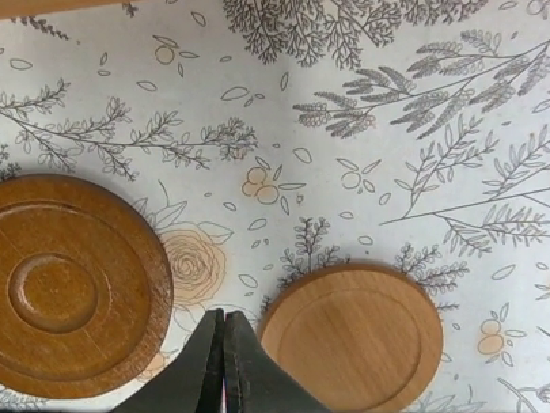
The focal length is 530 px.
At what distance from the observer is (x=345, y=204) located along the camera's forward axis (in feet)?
0.791

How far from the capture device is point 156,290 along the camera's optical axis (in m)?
0.231

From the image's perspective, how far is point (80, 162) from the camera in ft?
0.735

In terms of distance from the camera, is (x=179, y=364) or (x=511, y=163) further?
(x=511, y=163)

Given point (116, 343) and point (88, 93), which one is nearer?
point (88, 93)

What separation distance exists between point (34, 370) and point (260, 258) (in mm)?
120

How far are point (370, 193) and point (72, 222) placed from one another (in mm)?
130

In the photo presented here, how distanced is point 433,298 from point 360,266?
42 millimetres

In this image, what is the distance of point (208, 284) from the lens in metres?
0.245

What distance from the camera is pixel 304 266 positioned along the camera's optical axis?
24.7cm

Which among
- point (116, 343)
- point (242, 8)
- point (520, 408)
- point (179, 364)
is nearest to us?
point (179, 364)

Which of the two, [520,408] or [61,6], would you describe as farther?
[520,408]

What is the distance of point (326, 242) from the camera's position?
0.805 ft

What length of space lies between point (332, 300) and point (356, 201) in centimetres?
4.7

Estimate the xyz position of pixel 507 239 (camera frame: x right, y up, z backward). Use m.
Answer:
(0.106, -0.016, -0.253)

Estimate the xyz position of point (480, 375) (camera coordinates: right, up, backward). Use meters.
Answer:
(0.104, -0.087, -0.273)

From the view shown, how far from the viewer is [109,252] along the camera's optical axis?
22.7 centimetres

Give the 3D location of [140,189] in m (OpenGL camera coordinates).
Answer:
(-0.059, 0.007, -0.230)

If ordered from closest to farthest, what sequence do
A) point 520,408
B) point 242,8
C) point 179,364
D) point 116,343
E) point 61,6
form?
point 179,364
point 61,6
point 242,8
point 116,343
point 520,408

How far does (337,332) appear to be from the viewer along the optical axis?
0.826 feet

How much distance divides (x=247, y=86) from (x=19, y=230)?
11.5cm

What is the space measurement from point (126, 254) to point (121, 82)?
7.2cm

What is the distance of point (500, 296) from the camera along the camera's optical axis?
26.1cm
